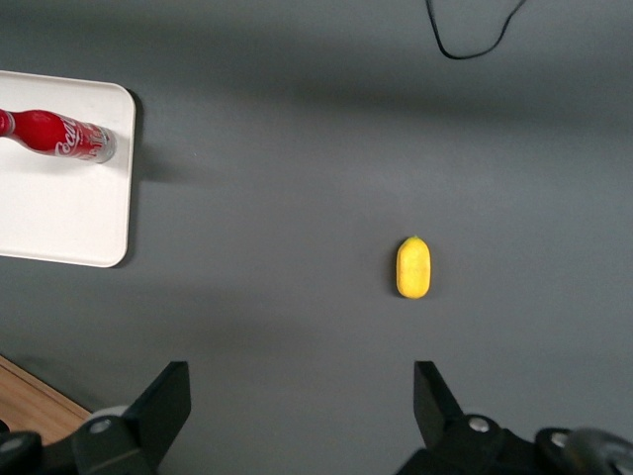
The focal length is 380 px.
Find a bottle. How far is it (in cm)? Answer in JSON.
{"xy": [46, 133], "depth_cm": 43.2}
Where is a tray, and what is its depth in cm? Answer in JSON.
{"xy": [64, 207], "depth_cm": 56.2}
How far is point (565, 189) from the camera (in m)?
0.555
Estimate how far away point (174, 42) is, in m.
0.537
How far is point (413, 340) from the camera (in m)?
0.579
